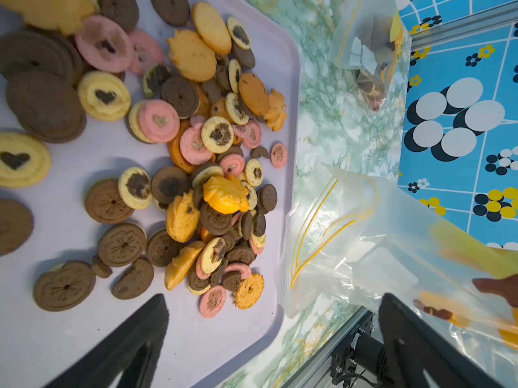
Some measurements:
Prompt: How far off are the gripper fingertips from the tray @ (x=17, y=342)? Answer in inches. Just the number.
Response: 6.8

